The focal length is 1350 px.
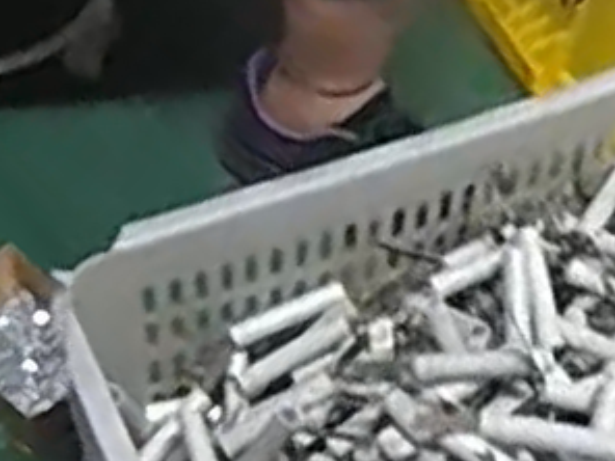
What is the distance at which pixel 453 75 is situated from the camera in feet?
4.357

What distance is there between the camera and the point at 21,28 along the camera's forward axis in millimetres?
1154

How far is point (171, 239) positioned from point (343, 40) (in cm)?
32.7

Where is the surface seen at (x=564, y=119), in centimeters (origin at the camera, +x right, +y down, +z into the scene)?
(15.9, -6.8, 85.3)

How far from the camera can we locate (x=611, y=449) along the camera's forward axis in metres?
0.714

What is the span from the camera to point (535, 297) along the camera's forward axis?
0.812m

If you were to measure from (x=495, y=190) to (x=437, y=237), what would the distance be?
0.155ft

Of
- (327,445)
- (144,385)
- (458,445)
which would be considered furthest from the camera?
(144,385)

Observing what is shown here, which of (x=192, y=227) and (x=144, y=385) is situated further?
(x=144, y=385)

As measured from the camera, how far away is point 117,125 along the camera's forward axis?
4.062ft

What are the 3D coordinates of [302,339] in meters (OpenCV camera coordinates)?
(-0.003, 0.068, 0.842)

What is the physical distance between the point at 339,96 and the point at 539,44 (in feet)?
0.852

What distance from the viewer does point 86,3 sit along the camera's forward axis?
3.890ft

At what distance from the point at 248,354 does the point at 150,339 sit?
6.3 cm

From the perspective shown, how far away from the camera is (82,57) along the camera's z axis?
4.038 feet

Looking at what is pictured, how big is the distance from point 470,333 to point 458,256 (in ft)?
0.278

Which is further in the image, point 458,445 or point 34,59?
point 34,59

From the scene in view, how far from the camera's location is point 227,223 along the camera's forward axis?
78.0cm

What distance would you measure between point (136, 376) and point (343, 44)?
331mm

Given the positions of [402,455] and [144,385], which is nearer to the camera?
[402,455]

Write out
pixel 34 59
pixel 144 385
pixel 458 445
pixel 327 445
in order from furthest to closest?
pixel 34 59 → pixel 144 385 → pixel 327 445 → pixel 458 445

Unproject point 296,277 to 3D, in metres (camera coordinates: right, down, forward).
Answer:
(-0.007, 0.029, 0.840)

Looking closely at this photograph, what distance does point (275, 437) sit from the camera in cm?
76.0
